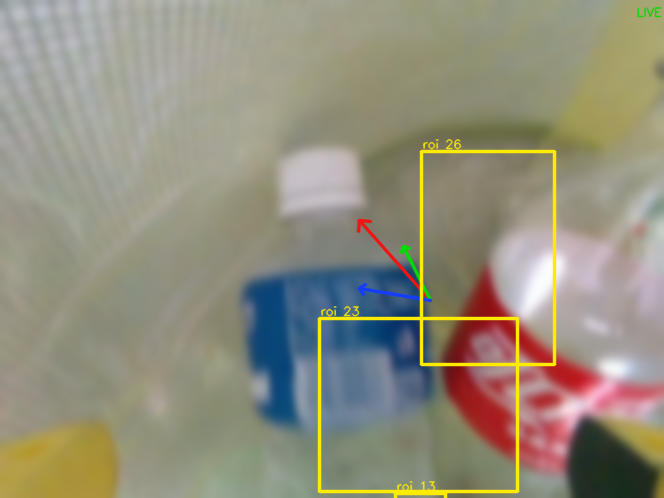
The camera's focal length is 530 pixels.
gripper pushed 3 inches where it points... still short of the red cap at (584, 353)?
no
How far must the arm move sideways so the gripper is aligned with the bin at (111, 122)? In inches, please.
I'd say 2 inches to the left.
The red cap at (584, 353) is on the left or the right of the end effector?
My answer: right.
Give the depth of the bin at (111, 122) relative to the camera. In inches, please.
4 inches or so.
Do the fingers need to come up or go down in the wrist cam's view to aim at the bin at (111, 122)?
The answer is up.
